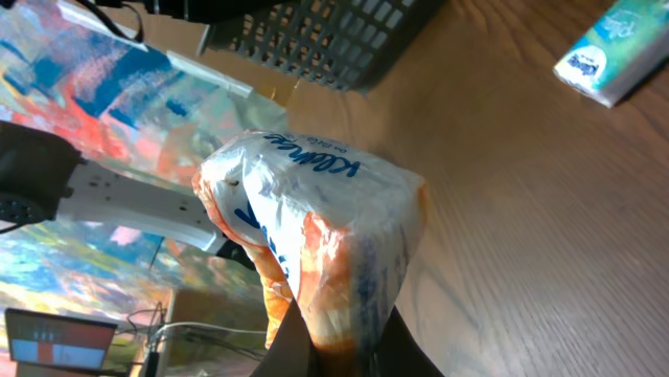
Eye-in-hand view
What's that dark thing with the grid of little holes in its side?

A plastic basket

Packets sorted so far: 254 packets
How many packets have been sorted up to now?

254 packets

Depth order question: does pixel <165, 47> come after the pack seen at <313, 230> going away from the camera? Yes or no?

Yes

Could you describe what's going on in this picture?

A dark gripper is holding a crinkly white and orange tissue-style packet above a brown wooden surface. A dark plastic basket and part of another packet, with green on it, sit nearby. Off to the side there are robot arm parts, a colourful painted-looking backdrop, cables and a laptop.

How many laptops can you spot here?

There is one laptop in view.

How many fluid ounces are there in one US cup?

8 fluid ounces

